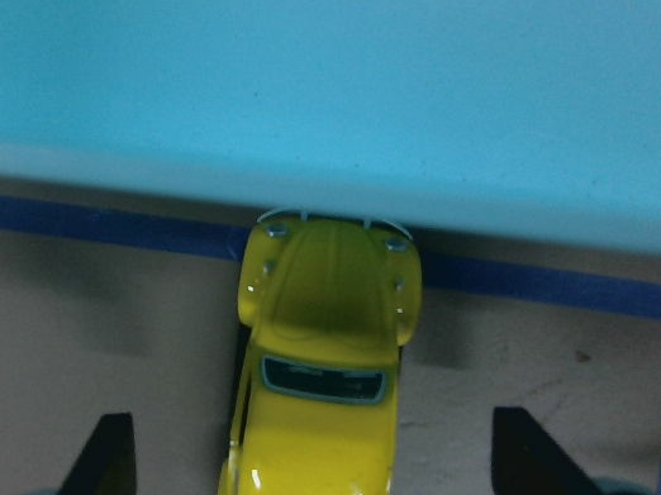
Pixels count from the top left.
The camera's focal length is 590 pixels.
<question>How far ahead of the fingertips, in the direction they point, is the light-blue bin near (264,60)? A rough figure will do. Use a full sentence.</question>
<answer>The approach depth from the fingertips to the light-blue bin near (264,60) is about 0.02 m.</answer>
<question>What's the spacing between the jaw tips and the yellow beetle car near (323,327)? A rough figure will do. Reply in plain English.</question>
<answer>Distance from the fingertips to the yellow beetle car near (323,327): 0.03 m.</answer>
<question>In this picture, the light-blue bin near (264,60) is left of the gripper or right? Use a full sentence.</question>
<answer>Relative to my fingers, the light-blue bin near (264,60) is on my left.</answer>
